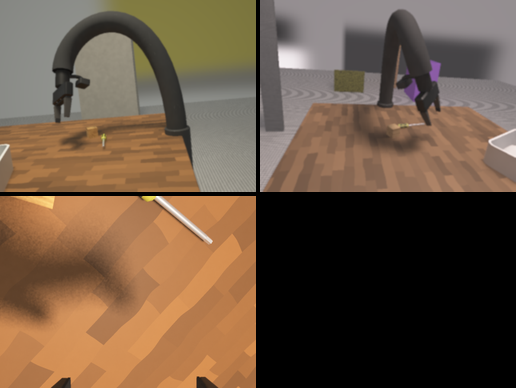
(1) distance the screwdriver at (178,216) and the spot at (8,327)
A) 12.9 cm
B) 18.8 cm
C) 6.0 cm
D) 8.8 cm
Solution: B)
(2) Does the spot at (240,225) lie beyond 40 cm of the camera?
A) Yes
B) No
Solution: B)
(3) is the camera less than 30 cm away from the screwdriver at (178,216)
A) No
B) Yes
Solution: B)
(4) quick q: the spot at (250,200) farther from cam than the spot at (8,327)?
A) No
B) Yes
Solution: B)
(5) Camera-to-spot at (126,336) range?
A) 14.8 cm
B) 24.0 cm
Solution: B)
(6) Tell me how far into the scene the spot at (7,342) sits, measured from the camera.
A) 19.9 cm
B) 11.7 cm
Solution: A)
